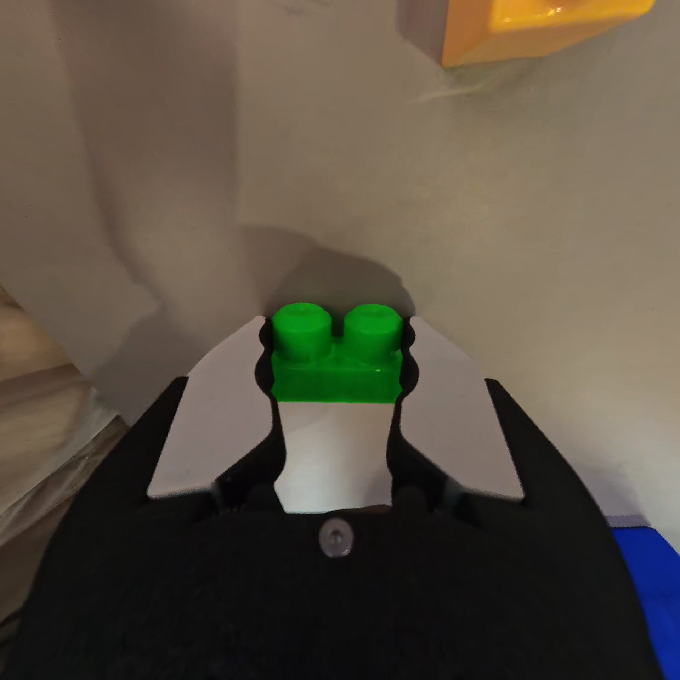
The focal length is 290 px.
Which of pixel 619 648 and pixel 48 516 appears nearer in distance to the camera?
pixel 619 648

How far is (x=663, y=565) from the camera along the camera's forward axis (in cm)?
24.1

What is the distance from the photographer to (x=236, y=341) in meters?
0.106

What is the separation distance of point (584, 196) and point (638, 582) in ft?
1.045

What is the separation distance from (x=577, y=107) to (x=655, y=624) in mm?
345

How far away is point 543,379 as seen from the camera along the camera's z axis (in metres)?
0.165

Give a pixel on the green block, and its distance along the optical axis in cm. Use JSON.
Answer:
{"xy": [336, 362], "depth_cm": 12.4}

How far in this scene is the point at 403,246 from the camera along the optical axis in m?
0.123

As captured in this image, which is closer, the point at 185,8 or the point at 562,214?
the point at 185,8

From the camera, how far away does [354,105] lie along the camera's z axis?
0.314 feet

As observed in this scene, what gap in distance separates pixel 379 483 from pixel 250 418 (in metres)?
0.193

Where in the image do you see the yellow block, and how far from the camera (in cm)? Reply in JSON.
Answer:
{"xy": [533, 29], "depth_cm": 6.1}

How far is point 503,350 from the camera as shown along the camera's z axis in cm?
15.3

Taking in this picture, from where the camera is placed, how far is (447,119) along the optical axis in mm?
97

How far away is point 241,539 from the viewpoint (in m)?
0.049

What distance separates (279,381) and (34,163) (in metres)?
0.123

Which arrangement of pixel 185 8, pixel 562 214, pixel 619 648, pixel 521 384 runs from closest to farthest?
1. pixel 619 648
2. pixel 185 8
3. pixel 562 214
4. pixel 521 384

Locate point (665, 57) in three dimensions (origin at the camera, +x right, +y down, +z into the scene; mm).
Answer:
(100, -86, 87)

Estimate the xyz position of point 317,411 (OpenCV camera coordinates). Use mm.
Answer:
(-15, 46, 185)
